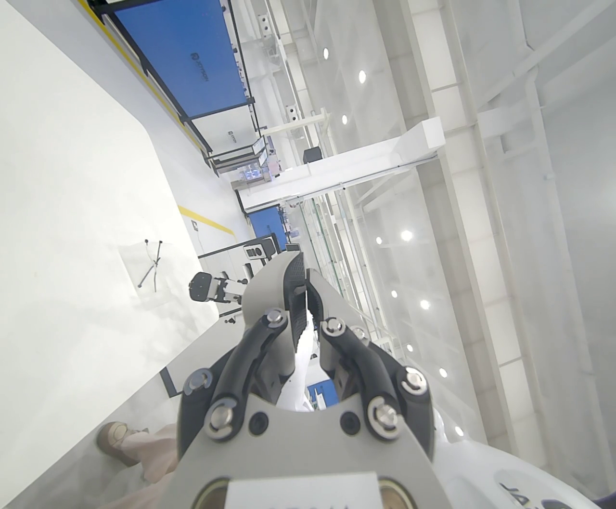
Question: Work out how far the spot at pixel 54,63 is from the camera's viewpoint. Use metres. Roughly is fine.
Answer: 0.34 m

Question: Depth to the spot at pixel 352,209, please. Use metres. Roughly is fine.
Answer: 4.65 m

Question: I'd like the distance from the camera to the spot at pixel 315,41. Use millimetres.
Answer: 4133 mm

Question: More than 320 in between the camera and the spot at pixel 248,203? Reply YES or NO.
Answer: NO

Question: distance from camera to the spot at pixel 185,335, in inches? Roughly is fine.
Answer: 18 in

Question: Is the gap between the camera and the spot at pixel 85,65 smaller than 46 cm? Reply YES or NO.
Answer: NO

